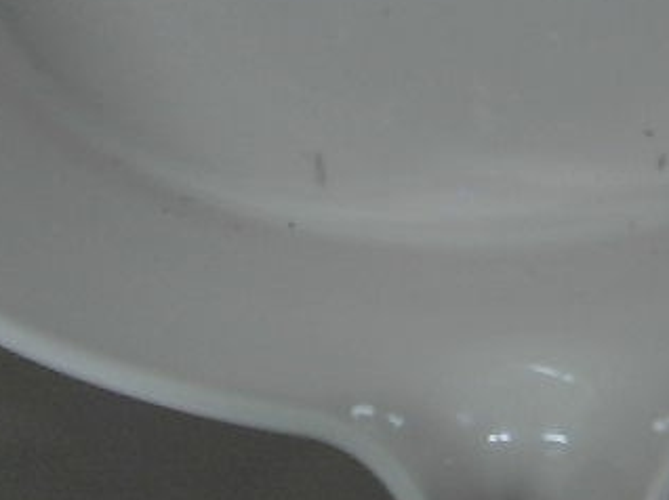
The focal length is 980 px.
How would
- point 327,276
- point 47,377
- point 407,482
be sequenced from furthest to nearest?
point 47,377
point 327,276
point 407,482

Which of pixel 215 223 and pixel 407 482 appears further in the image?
pixel 215 223

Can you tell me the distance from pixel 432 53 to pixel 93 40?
56mm

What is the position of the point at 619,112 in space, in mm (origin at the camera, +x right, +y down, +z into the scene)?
(48, -23, 160)

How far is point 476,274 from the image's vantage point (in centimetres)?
15.4

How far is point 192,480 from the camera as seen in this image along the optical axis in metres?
0.179

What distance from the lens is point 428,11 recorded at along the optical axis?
16.2cm

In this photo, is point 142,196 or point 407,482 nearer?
point 407,482

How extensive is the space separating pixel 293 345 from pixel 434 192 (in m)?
0.038

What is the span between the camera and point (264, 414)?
13.2 cm

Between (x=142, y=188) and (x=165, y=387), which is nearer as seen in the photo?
(x=165, y=387)

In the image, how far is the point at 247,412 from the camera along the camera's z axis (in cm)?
13.1

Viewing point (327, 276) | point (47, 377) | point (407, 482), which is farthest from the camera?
point (47, 377)

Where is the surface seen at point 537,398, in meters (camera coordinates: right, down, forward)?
(0.028, 0.021, 0.135)

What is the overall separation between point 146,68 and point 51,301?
4.9 centimetres

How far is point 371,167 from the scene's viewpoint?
164 millimetres

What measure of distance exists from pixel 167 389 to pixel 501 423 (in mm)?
45

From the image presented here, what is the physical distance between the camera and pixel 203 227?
16.2 cm

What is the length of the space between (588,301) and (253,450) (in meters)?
0.068

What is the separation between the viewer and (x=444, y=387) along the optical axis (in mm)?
137

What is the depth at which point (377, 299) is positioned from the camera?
0.151m

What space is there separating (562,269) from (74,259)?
0.074 meters

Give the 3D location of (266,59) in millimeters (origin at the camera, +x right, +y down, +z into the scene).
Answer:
(-11, -32, 166)
